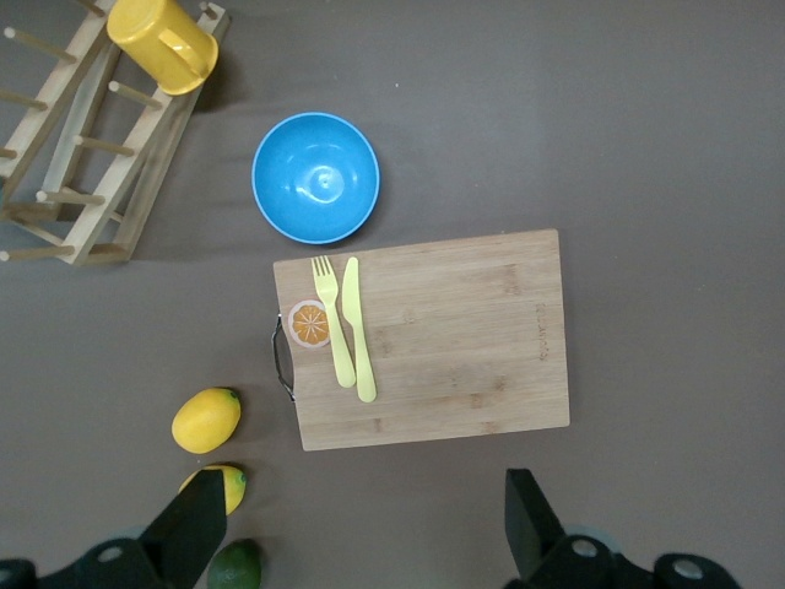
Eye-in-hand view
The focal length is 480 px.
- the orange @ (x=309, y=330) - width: 4.5 centimetres
